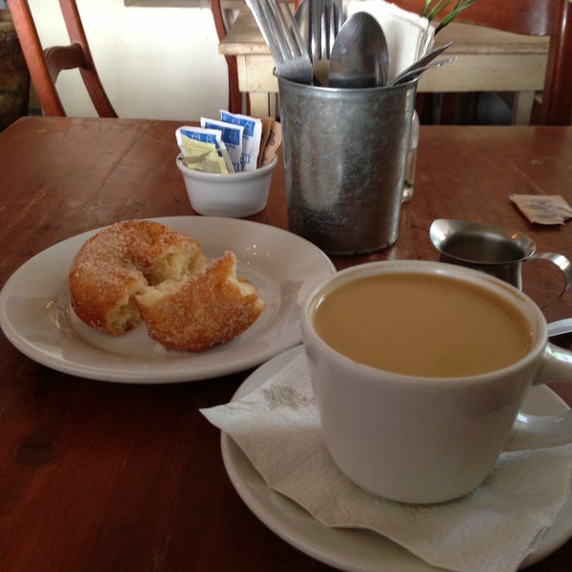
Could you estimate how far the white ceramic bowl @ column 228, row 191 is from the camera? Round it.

69 centimetres

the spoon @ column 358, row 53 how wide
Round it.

4 centimetres

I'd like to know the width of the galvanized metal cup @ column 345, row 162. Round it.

10 centimetres

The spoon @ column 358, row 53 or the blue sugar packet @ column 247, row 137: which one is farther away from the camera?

The blue sugar packet

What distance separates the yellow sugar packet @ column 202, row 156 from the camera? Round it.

69 centimetres

